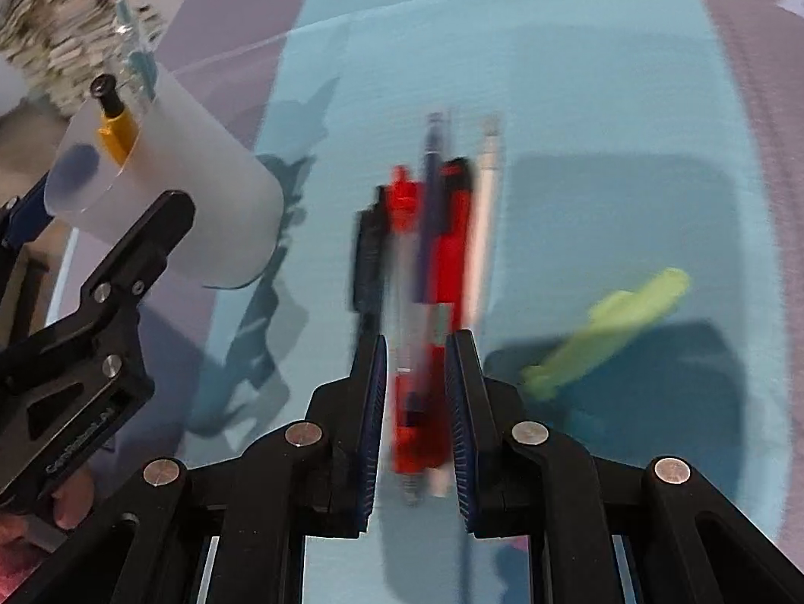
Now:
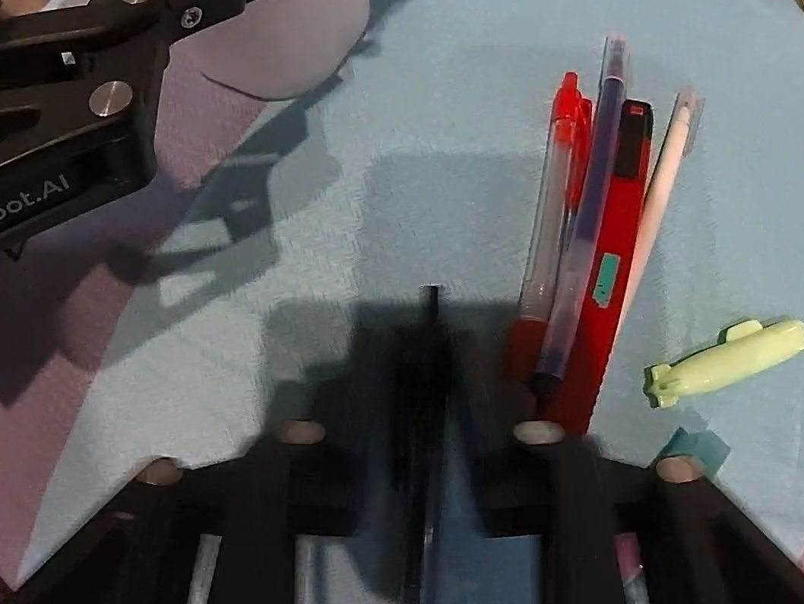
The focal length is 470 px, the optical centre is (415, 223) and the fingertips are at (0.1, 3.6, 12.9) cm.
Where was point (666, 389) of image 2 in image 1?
[532, 387]
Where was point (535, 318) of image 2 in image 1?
[405, 370]
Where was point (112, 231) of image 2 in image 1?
[181, 413]
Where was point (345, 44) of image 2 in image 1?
[273, 225]
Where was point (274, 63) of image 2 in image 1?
[233, 262]
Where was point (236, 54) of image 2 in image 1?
[207, 268]
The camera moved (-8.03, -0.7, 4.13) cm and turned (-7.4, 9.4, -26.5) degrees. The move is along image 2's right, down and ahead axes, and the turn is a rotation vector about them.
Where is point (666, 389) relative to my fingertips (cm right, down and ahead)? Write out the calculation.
Match in image 1: (532, 387)
Lens distortion: too large to triangulate
Estimated depth ≈ 11.3 cm
Right of the camera ≈ 7.1 cm
Down from the camera ≈ 4.7 cm
From the fingertips = (right, down, depth) - fingertips = (7.1, 4.7, 11.3) - (0.1, 3.6, 12.9) = (7.0, 1.1, -1.6) cm
Between the fingers? no
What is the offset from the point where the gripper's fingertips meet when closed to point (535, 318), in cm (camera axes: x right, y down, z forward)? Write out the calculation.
Match in image 1: (405, 370)
Lens distortion: small
Without the rotation = (405, 370) rotated by (7.4, -9.4, 26.5) degrees = (280, 273)
Shift in x = 280 - 535 = -255 px
Pixels from centre = 280 - 415 = -135 px
Depth = (focal length · move right - pixels from centre · move ahead) / shift = (470 · (-8.03) - (-135) · 4.13) / (-255) = (-3774.1 - (-557.55)) / (-255) = -3216.55 / (-255) = 12.6 cm
Right of the camera ≈ 3.3 cm
Down from the camera ≈ 2.7 cm
From the fingertips = (right, down, depth) - fingertips = (3.3, 2.7, 12.6) - (0.1, 3.6, 12.9) = (3.2, -0.9, -0.3) cm
Between the fingers? maybe
